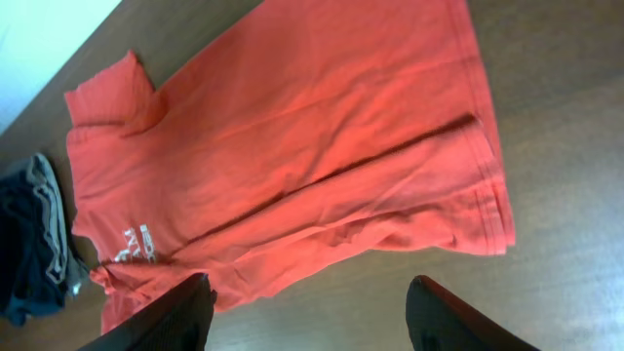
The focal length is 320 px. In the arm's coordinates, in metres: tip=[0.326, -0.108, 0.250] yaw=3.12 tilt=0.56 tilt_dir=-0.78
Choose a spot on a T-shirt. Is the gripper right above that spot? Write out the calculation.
T-shirt: pixel (306, 155)
Going straight down, the gripper lands at: (413, 195)
Error right in the picture ≈ -0.124 m
Error up in the picture ≈ 0.041 m
Picture right, in the arm's axes = (cos(yaw), sin(yaw)) = (cos(3.12), sin(3.12)) = (-1.000, 0.022)
Picture up, in the arm's axes = (-sin(yaw), cos(yaw)) = (-0.022, -1.000)
Move = error right × picture right + error up × picture up = -0.124 × (-1.000, 0.022) + 0.041 × (-0.022, -1.000) = (0.123, -0.044) m
Target = tip + move = (0.326, -0.108) + (0.123, -0.044) = (0.449, -0.152) m
Distance to move = √(0.123² + (-0.044)²) = 0.131 m
Lined up (within 0.02 m)? 0.131 ≥ 0.02, so no
